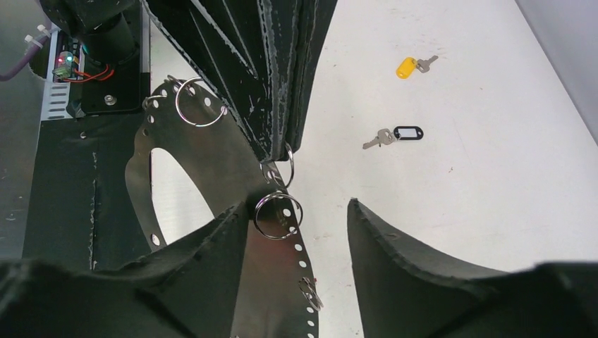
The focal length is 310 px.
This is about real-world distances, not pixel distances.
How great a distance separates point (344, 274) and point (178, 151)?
27.9 centimetres

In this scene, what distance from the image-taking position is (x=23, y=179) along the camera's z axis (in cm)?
34.7

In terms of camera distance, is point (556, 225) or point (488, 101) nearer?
point (556, 225)

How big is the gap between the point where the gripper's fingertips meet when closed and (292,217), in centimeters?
0.9

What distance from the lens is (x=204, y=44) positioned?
11.7 cm

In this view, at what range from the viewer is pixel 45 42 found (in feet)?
1.359

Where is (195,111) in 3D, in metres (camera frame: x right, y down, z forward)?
(-0.048, -0.028, 0.140)

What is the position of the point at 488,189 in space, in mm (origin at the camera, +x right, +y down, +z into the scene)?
(282, 26, 452)

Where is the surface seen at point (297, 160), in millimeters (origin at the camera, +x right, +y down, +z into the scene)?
(-3, -16, 412)

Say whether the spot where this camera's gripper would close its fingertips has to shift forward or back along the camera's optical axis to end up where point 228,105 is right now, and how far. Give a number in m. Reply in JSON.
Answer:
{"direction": "back", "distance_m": 0.025}

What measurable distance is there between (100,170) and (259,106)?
1.093 feet

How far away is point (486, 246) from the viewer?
417 mm

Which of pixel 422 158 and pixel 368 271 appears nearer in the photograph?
pixel 368 271

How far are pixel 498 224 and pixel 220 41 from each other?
0.466 metres

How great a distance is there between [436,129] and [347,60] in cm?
17.9

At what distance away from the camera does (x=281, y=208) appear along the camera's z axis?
0.463 ft

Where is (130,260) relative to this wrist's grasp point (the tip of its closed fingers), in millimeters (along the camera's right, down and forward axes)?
(-186, 81, 187)

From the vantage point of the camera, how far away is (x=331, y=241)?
38.1cm

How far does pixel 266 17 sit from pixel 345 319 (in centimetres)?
34.2

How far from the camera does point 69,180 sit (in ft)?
1.161

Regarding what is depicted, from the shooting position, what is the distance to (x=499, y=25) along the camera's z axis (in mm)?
595

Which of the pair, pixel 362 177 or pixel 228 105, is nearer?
pixel 228 105

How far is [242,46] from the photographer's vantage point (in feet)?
0.358

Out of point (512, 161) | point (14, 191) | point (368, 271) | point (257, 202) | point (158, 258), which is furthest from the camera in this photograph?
point (512, 161)

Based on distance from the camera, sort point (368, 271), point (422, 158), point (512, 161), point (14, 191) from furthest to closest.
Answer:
point (512, 161)
point (422, 158)
point (14, 191)
point (368, 271)

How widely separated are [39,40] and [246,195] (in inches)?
18.26

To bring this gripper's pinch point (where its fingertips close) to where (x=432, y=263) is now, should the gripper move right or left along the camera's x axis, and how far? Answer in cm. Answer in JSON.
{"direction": "right", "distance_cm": 3.4}
